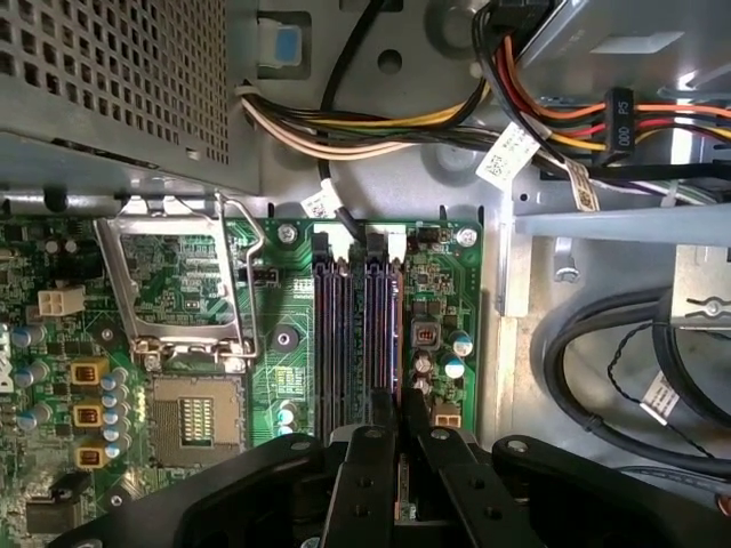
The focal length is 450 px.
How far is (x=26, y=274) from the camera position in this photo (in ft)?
0.61

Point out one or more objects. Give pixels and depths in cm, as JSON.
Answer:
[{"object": "open processor socket", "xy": [200, 412], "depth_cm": 19.0}]

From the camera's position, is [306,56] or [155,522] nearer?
[155,522]

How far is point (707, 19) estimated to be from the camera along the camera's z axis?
0.10 metres

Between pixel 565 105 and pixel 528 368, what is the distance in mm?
110

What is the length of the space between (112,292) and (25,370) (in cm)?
4.6

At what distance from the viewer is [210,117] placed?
13.4cm

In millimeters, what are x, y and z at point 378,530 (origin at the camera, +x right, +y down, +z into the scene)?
(2, 41, 73)

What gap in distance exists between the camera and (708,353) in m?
0.20

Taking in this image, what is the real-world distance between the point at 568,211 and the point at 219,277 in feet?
0.47

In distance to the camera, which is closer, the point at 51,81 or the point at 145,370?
the point at 51,81

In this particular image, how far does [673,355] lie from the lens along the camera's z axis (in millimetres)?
169

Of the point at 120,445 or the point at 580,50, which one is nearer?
the point at 580,50

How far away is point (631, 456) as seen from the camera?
199 millimetres

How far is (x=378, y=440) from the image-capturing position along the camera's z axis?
116 millimetres

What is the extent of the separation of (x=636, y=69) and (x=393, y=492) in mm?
138

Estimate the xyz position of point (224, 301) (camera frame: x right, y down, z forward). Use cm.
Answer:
(-5.8, 0.9, 18.5)

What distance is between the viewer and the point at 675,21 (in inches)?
4.12
